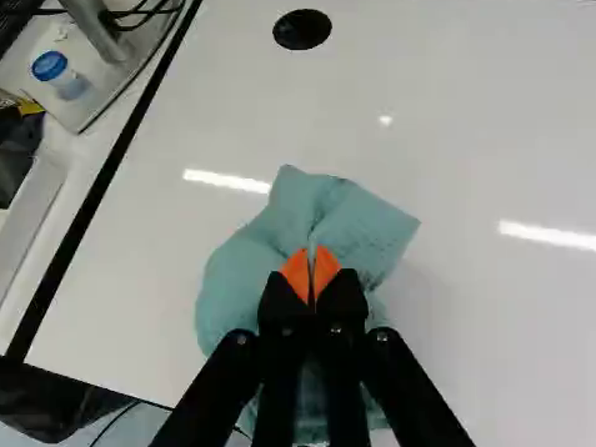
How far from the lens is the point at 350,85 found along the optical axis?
0.366 meters

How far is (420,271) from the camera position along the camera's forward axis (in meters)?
0.275

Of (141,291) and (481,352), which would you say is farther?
(141,291)

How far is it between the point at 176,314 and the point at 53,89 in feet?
1.505

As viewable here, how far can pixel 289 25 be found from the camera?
420 millimetres

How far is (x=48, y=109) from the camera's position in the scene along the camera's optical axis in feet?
1.549

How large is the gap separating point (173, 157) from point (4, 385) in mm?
693

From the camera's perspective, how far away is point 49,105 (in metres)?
0.475

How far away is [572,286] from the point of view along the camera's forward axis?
0.253 meters

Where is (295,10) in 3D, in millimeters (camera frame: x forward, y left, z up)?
(430, 4, 319)

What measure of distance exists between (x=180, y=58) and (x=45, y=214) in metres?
0.279

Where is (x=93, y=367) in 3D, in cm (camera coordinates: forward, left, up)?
(27.8, 18.4, -13.0)

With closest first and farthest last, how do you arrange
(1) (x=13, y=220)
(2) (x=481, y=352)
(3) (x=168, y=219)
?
(2) (x=481, y=352)
(3) (x=168, y=219)
(1) (x=13, y=220)

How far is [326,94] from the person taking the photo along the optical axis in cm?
36.6

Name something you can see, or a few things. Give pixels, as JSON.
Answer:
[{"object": "towel", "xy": [330, 210]}]

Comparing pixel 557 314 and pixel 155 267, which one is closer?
pixel 557 314

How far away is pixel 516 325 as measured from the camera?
0.248m

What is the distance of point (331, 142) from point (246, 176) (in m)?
0.104
